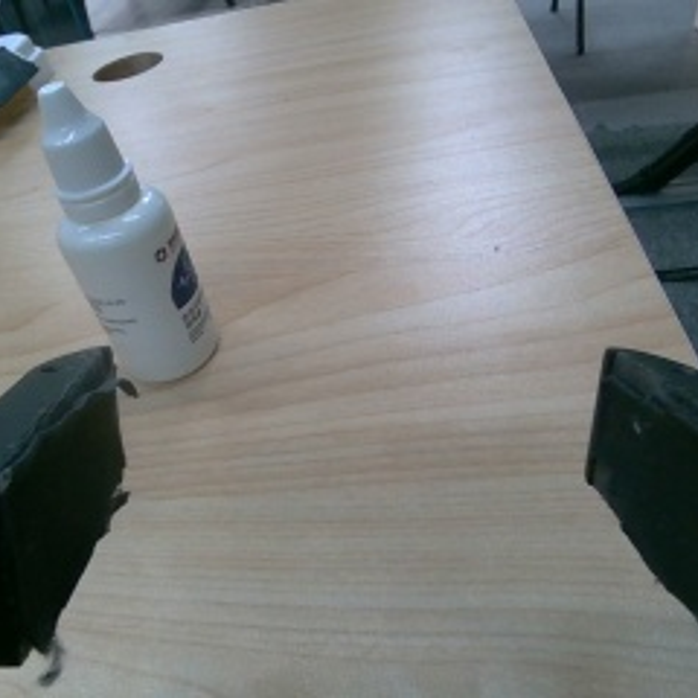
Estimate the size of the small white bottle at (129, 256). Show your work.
Real size ≈ 8.2 cm
Opposite edges: (45, 85), (186, 372)
Size in pixels = √((186 - 45)² + (372 - 85)²) = 320 px
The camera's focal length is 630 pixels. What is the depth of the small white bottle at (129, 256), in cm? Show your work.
Distance from the camera = focal length × real size / size in pixels = 630 × 8.2 / 320 = 16.1 cm
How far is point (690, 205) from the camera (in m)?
1.218
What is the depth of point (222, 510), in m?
0.150
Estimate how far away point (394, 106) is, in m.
0.295
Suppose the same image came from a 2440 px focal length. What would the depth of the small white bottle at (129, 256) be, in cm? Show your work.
Distance from the camera = focal length × real size / size in pixels = 2440 × 8.2 / 320 = 62.5 cm
